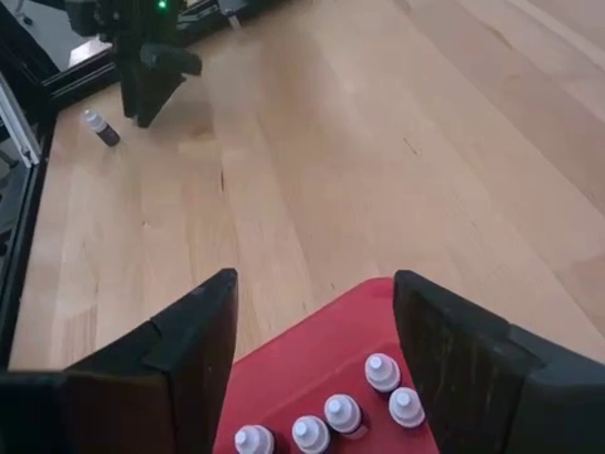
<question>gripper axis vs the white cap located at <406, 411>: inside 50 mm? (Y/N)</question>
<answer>N</answer>
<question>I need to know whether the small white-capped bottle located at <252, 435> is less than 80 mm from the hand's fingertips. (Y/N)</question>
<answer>N</answer>
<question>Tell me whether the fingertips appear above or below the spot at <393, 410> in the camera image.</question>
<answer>above</answer>
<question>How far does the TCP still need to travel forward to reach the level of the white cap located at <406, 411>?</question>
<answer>59 mm</answer>
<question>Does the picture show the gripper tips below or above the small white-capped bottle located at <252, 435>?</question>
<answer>above</answer>
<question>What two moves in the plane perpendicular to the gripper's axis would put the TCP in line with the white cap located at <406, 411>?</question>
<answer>51 mm right, 99 mm down</answer>
